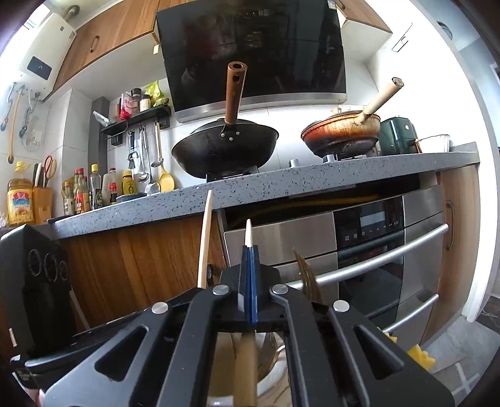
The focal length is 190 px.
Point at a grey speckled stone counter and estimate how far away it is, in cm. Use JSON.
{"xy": [281, 180], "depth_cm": 29.6}
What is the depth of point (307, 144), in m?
0.669
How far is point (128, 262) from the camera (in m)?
0.326
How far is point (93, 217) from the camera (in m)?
0.295
